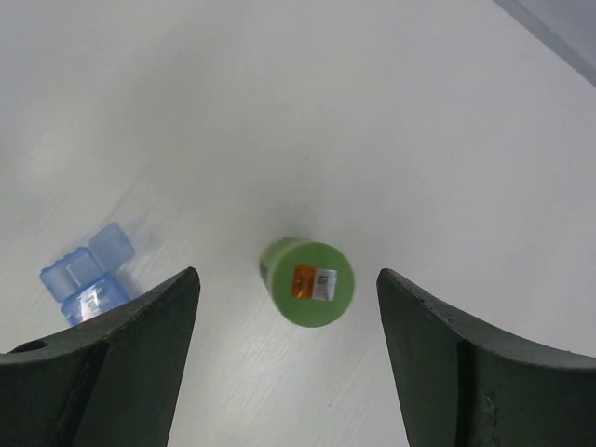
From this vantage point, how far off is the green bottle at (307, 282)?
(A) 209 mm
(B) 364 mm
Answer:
A
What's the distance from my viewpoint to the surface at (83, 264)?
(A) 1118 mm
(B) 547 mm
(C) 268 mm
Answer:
C
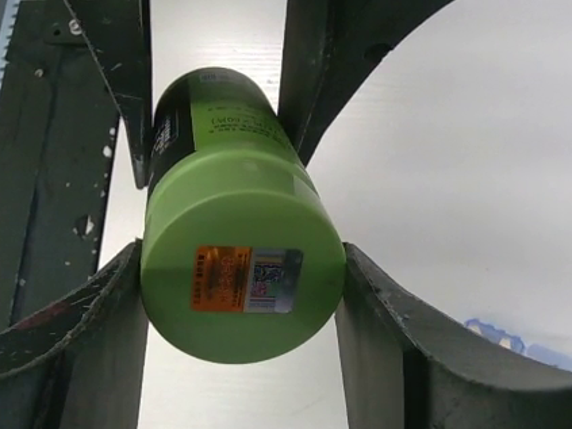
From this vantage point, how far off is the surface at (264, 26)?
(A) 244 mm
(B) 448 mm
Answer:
B
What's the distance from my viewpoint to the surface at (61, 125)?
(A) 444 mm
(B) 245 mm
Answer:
A
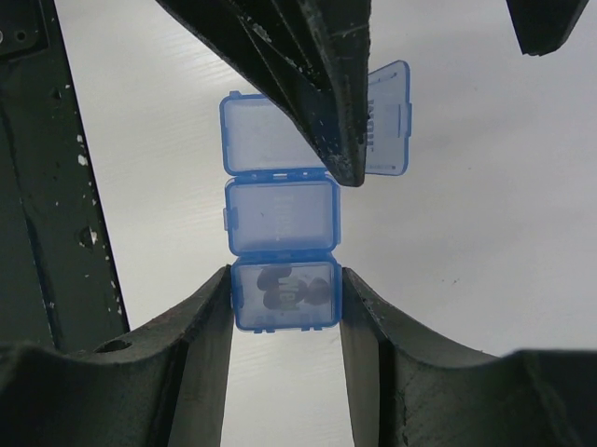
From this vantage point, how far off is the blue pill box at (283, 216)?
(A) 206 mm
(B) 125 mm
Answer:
B
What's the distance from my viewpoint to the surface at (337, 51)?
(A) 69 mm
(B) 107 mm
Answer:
A
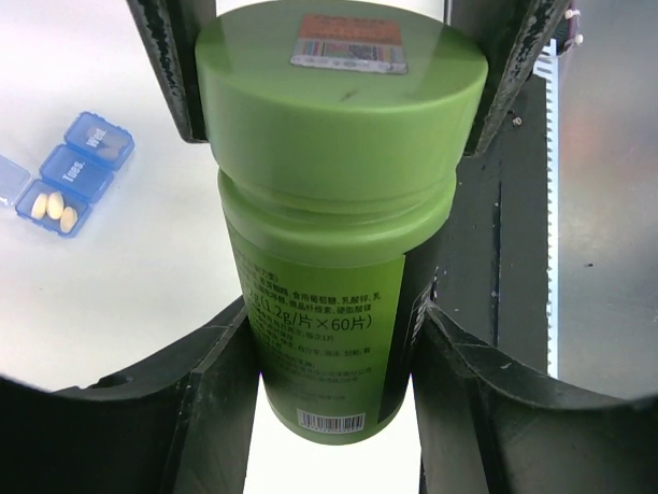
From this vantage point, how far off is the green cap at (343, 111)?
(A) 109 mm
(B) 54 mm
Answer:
B
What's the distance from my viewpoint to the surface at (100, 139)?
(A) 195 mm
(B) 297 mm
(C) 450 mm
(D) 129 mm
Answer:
B
